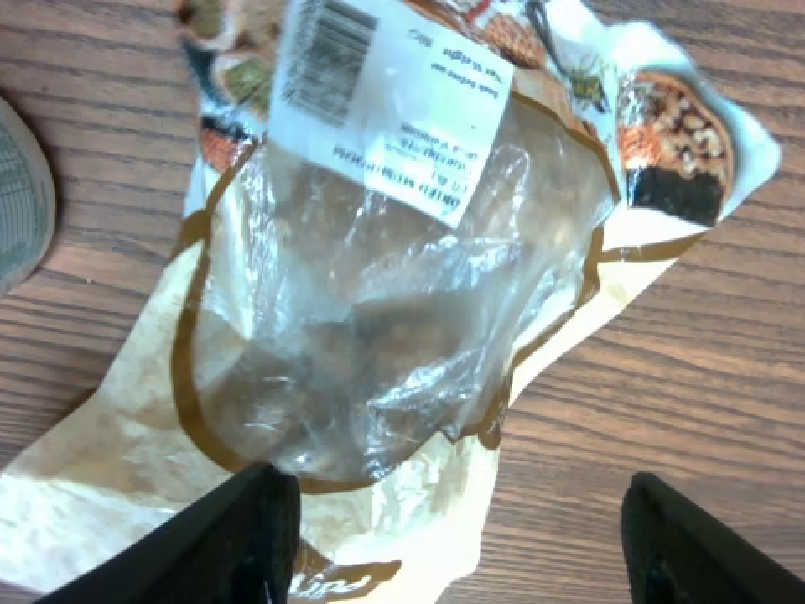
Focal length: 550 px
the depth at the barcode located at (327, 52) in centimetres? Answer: Around 11 centimeters
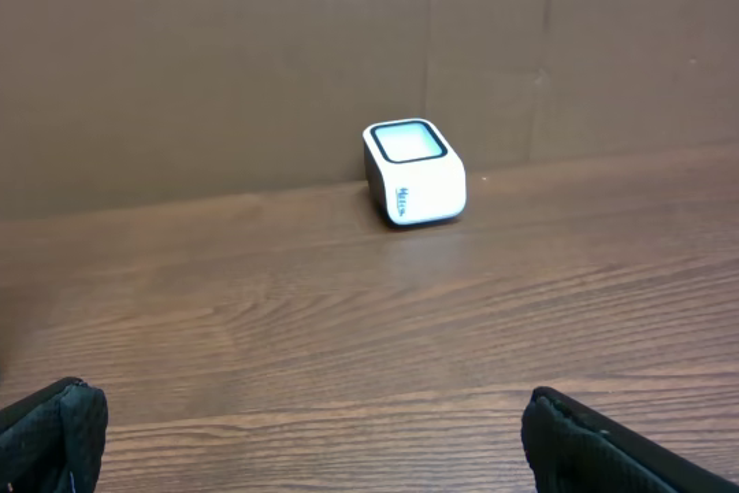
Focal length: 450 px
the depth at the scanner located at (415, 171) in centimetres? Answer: Around 47 centimeters
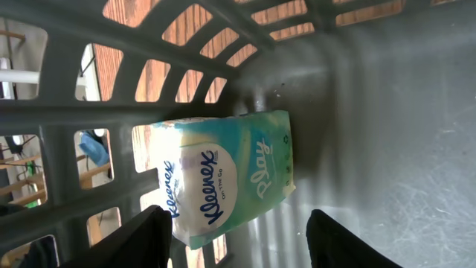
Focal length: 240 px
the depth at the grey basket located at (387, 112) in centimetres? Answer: Around 13 centimeters
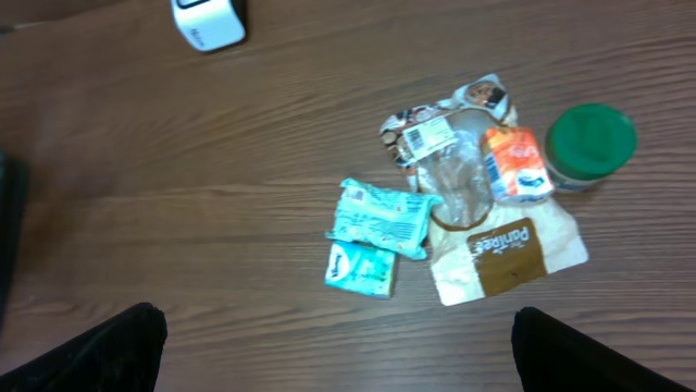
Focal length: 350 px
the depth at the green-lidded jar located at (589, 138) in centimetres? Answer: Around 30 centimeters
